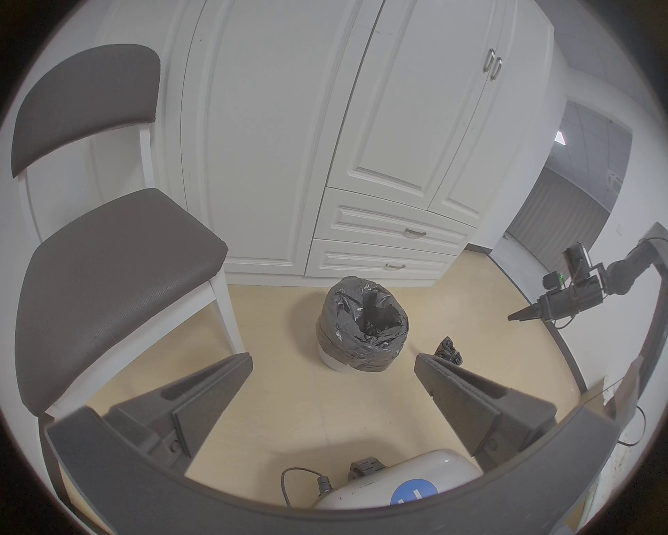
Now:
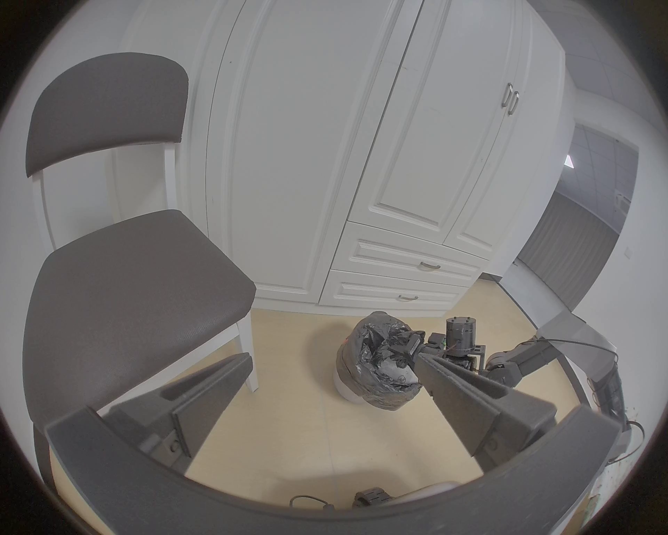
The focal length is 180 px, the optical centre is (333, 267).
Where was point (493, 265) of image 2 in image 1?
[482, 235]
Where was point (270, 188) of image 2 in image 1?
[245, 158]
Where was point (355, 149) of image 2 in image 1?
[329, 112]
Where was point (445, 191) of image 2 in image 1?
[426, 154]
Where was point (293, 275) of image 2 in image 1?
[276, 246]
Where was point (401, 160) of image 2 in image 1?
[378, 122]
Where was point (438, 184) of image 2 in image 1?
[419, 147]
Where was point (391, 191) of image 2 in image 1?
[370, 155]
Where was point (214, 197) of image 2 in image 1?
[191, 173]
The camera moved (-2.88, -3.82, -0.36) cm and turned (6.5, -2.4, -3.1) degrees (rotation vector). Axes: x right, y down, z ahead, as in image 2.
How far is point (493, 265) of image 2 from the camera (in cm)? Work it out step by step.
Same point in image 1: (482, 235)
Lens distortion: too large to triangulate
Estimated depth ~ 166.3 cm
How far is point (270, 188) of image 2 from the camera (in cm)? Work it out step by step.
Same point in image 1: (245, 158)
Lens distortion: too large to triangulate
Estimated depth ~ 42.7 cm
